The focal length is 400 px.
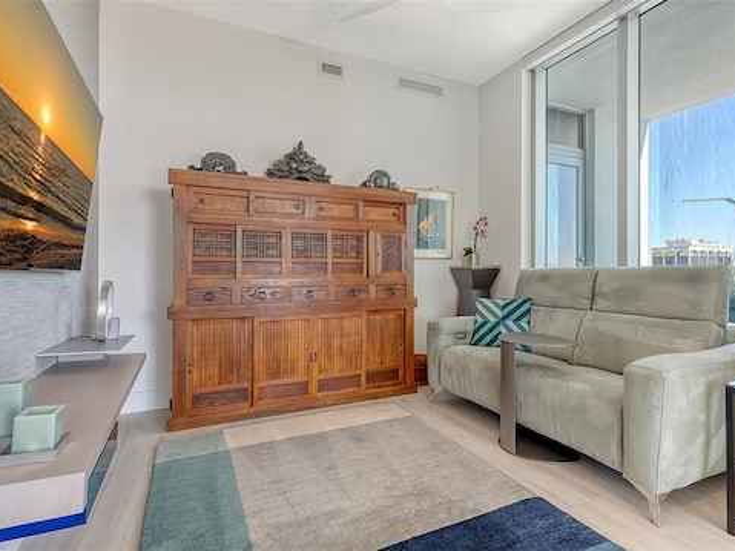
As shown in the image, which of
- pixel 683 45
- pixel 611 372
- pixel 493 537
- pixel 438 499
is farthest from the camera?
pixel 683 45

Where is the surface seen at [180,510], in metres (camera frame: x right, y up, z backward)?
(-0.83, -1.05, -1.83)

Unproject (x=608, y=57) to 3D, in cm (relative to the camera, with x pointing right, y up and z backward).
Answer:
(215, 194, -342)

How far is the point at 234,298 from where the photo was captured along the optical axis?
2.95 m

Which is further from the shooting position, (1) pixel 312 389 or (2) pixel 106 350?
(1) pixel 312 389

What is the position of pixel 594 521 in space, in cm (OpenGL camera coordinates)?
(99, -107, -167)

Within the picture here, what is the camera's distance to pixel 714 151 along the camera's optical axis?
8.78ft

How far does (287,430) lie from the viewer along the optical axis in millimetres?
2739

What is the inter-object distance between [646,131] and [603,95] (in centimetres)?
69

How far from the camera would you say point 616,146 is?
10.5 ft

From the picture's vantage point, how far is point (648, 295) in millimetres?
2447

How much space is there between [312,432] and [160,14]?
3.43 metres

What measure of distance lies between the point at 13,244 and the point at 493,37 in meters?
3.73

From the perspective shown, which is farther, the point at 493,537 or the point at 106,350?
the point at 106,350

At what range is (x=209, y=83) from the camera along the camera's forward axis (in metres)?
3.42

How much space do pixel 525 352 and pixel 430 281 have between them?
154cm

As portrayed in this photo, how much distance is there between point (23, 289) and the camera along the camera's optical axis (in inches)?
69.2

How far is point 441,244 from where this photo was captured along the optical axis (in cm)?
433

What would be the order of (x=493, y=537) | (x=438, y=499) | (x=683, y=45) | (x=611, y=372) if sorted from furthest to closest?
(x=683, y=45)
(x=611, y=372)
(x=438, y=499)
(x=493, y=537)

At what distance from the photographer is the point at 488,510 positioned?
1.76 metres

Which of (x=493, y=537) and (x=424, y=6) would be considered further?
(x=424, y=6)

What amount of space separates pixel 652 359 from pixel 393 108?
3335mm

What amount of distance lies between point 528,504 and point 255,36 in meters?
3.99
